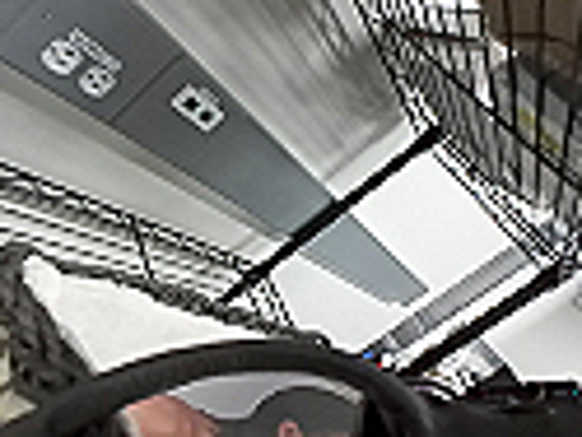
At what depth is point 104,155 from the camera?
59.1cm

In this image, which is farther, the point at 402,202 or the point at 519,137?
the point at 402,202

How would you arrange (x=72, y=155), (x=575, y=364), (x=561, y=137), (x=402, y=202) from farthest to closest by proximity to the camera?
(x=575, y=364), (x=402, y=202), (x=72, y=155), (x=561, y=137)

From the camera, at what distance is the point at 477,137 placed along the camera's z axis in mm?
565

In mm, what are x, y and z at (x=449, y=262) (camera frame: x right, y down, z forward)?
(602, 168, 1547)

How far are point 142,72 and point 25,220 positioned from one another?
0.979 ft

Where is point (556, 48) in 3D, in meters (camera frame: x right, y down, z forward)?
(0.174, -0.112, 0.266)

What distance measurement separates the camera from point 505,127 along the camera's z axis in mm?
413

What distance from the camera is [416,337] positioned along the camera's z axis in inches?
88.22

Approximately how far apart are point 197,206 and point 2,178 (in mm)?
285

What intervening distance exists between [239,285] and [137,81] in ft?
1.639

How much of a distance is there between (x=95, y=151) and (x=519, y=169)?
543 millimetres

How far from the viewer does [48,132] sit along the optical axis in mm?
532

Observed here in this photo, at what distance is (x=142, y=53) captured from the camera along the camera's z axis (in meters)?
0.460

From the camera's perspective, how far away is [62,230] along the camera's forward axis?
63.7 centimetres

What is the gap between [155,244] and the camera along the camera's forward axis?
0.747 meters

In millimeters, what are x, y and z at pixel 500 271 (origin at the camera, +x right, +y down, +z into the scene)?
(1059, 271, 2040)

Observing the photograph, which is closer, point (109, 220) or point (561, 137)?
point (561, 137)

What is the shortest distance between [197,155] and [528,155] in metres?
0.416

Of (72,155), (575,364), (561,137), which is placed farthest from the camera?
(575,364)

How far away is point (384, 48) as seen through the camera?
61.5 cm

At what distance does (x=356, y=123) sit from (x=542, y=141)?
42.6cm
